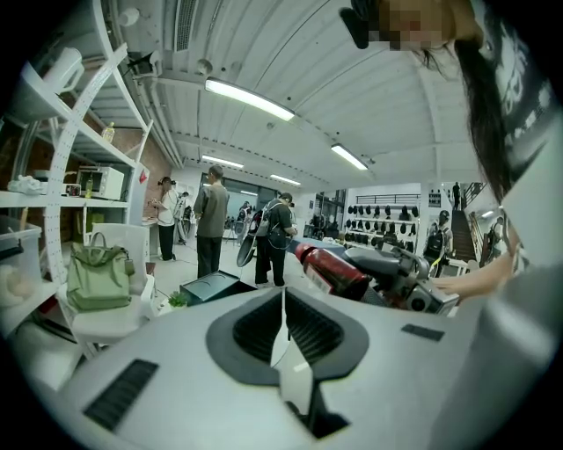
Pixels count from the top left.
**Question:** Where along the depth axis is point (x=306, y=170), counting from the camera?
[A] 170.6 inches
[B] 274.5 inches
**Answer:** [A] 170.6 inches

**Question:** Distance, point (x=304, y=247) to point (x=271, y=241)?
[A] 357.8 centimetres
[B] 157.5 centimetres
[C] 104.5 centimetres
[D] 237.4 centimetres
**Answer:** [B] 157.5 centimetres

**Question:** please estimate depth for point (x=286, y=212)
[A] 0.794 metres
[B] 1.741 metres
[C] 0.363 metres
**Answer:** [B] 1.741 metres

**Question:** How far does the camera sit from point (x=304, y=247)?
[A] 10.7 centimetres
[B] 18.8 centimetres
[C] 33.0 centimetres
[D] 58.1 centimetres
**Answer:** [B] 18.8 centimetres

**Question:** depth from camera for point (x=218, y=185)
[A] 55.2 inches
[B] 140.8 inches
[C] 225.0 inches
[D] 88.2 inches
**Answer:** [A] 55.2 inches

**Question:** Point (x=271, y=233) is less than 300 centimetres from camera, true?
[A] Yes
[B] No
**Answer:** [A] Yes

